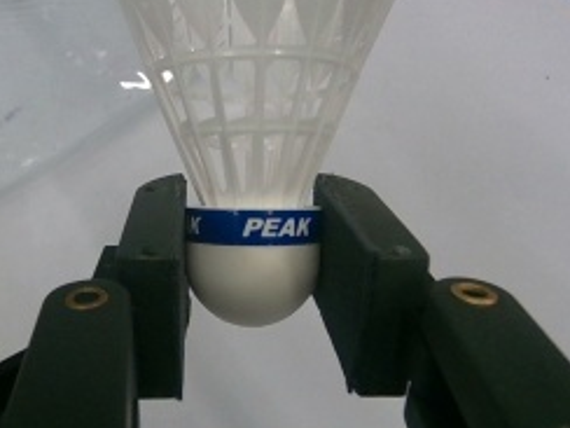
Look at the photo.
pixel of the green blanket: Green blanket not found.
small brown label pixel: No small brown label visible.
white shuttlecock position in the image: x=255, y=125
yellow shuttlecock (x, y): No yellow shuttlecock visible.
